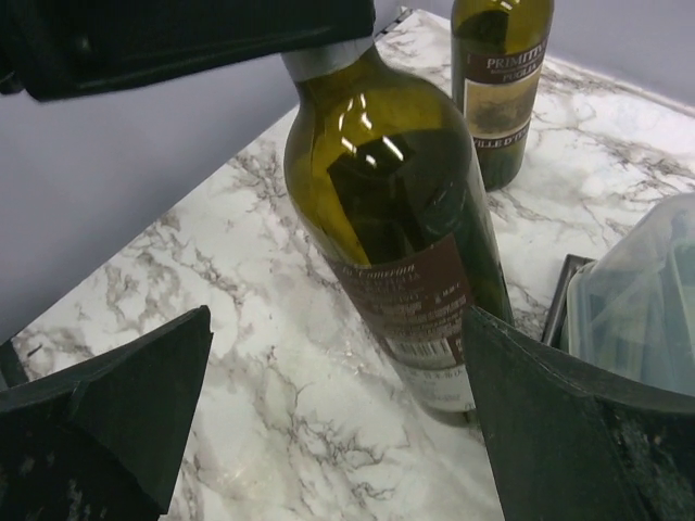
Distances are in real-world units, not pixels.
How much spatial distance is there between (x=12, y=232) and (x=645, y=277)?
0.576 meters

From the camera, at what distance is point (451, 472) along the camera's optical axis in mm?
339

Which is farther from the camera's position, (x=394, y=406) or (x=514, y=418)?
(x=394, y=406)

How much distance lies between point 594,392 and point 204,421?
0.394 m

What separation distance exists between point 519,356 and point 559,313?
0.974 feet

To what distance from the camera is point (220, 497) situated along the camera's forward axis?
1.199ft

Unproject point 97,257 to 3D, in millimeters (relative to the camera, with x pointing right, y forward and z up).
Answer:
(-326, 543, 8)

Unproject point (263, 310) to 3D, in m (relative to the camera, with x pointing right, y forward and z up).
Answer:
(-0.091, 0.443, -0.049)

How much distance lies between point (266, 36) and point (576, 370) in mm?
110

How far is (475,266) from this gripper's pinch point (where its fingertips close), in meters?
0.063

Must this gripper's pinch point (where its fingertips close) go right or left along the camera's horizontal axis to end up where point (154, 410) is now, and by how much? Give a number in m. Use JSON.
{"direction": "left", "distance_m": 0.045}

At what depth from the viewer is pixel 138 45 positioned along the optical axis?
0.102 metres

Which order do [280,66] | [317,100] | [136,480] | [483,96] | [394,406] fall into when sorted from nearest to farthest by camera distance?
1. [136,480]
2. [317,100]
3. [483,96]
4. [394,406]
5. [280,66]

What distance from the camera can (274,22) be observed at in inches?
4.36

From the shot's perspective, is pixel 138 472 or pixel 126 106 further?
pixel 126 106

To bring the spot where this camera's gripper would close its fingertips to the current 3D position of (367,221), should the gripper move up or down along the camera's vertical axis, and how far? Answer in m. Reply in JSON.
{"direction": "up", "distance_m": 0.034}

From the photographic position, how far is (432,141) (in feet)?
0.461

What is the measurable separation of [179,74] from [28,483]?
94mm

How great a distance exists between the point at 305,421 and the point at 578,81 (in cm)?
49.2

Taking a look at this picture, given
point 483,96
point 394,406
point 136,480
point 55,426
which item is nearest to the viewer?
point 55,426

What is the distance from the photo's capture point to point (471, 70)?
328mm

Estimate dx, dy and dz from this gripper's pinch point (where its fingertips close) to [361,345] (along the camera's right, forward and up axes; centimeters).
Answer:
(1.5, 25.5, -5.8)

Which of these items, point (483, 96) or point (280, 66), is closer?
point (483, 96)

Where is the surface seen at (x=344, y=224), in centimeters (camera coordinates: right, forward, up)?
(-0.2, 15.0, 1.4)

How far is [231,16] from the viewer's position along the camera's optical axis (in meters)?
0.107

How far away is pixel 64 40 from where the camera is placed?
3.67 inches

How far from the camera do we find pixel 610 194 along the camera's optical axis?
425mm
